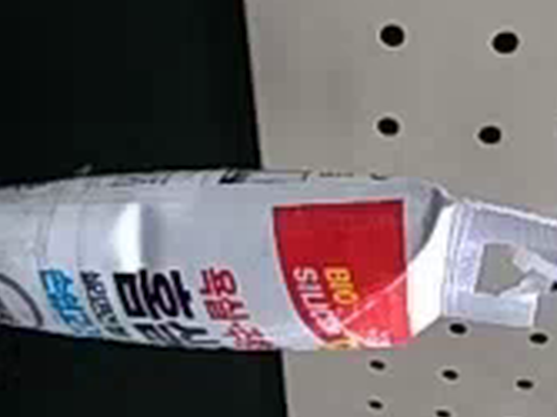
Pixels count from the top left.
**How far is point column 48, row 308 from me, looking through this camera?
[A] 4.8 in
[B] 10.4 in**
A

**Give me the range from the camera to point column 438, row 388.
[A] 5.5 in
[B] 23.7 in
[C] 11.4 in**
C

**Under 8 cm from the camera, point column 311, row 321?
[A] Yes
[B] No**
B

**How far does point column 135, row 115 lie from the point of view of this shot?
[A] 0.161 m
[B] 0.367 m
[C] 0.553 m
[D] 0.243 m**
D

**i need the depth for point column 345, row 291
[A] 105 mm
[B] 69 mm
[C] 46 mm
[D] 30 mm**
A

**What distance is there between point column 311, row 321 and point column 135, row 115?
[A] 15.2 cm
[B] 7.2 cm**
A

